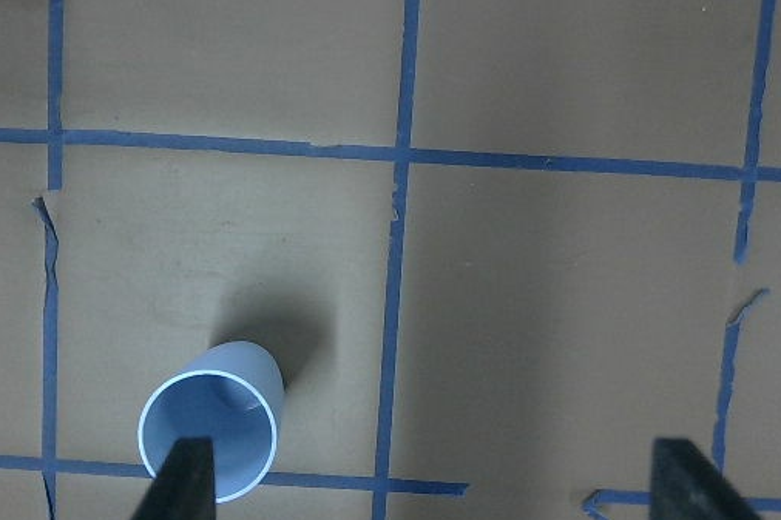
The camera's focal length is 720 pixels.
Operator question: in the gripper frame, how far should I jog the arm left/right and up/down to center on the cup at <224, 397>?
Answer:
4.7 inches left and 4.8 inches down
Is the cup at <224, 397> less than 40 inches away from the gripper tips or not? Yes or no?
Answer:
yes
